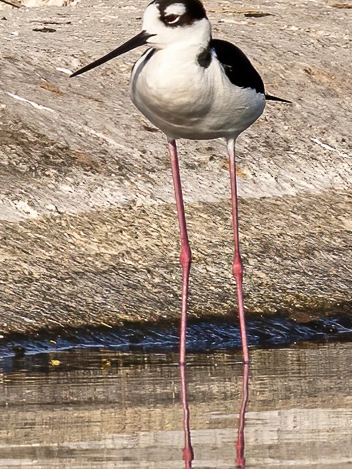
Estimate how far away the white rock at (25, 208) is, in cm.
633.2
